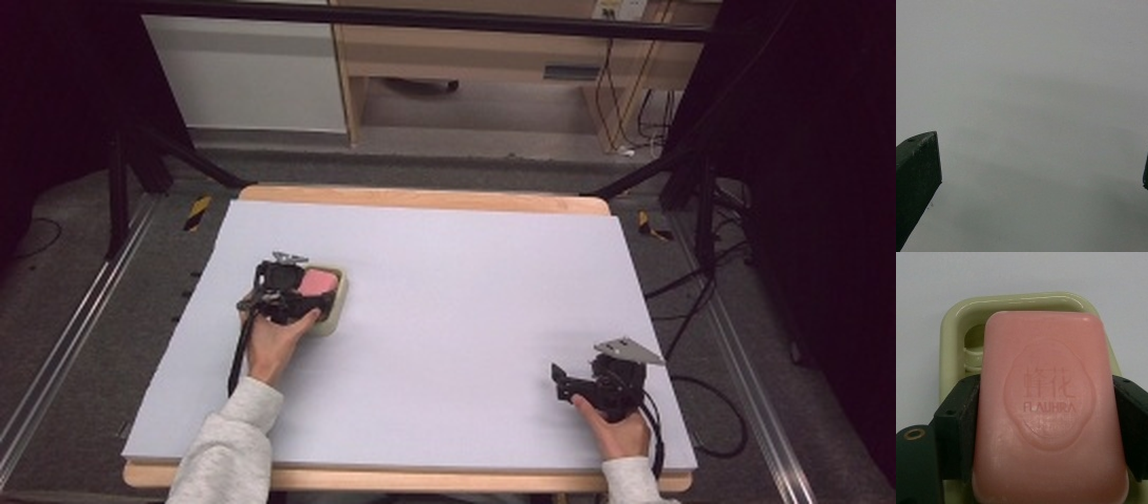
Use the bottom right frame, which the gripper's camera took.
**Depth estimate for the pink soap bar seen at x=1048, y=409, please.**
0.077 m from the camera.

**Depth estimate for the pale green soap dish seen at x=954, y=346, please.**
0.112 m from the camera.

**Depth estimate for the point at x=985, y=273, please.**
0.175 m from the camera.

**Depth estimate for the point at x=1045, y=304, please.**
0.126 m from the camera.

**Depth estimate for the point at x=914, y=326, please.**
0.152 m from the camera.

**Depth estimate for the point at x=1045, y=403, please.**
0.078 m from the camera.

